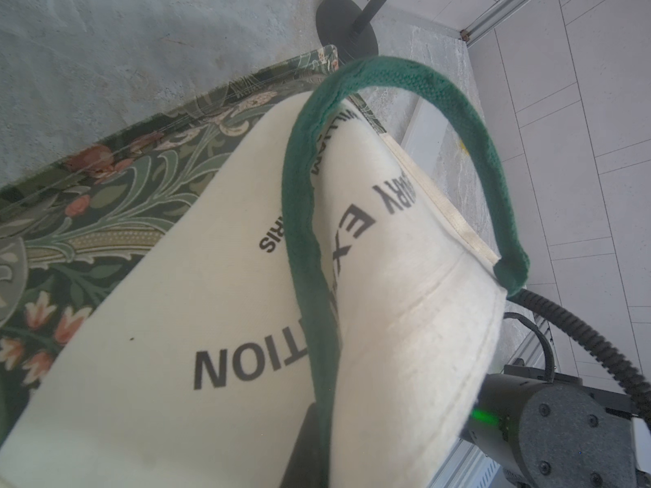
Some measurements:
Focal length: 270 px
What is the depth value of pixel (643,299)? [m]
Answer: 0.601 m
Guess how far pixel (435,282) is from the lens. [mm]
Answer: 73 mm
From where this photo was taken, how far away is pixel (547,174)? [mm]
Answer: 689 mm
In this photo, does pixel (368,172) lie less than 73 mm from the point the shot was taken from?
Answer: no
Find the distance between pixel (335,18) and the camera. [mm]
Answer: 428 mm
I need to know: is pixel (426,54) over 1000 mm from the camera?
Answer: no
